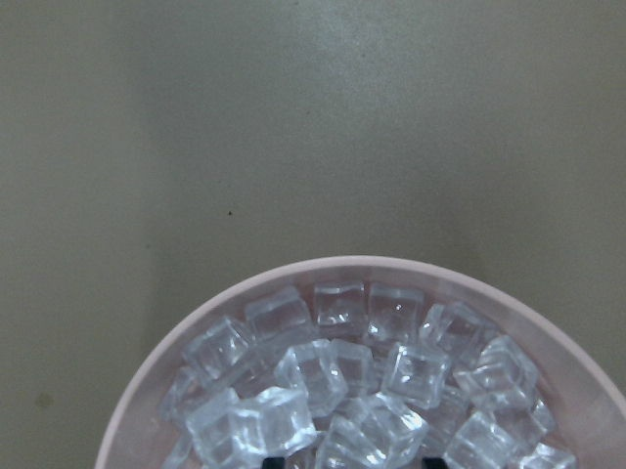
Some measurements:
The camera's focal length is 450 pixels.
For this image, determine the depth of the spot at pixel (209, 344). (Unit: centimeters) ~18 cm
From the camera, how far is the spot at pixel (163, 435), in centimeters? ~19 cm
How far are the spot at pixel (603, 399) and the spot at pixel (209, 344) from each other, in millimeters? ~158 mm
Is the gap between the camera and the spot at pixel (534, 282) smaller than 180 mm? no
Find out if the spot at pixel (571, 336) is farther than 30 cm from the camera no
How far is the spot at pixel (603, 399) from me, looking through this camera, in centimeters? ~18 cm
